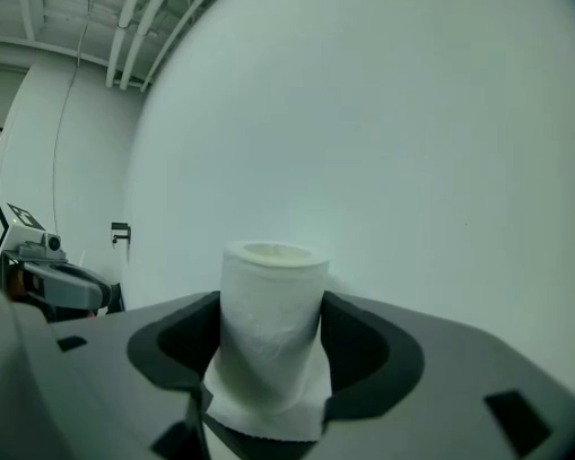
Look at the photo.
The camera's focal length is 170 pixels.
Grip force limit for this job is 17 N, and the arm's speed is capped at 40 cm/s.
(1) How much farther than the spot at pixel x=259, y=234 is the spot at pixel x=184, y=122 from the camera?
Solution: 148 mm
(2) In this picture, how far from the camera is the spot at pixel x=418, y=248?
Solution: 96 mm
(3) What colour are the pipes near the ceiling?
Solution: White
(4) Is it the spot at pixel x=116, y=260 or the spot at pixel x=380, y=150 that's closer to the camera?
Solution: the spot at pixel x=380, y=150
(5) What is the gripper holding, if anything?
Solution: A white paper roll
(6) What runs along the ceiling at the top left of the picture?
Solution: Pipes
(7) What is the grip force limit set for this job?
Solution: 17 N
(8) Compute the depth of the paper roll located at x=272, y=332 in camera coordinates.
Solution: 95 mm
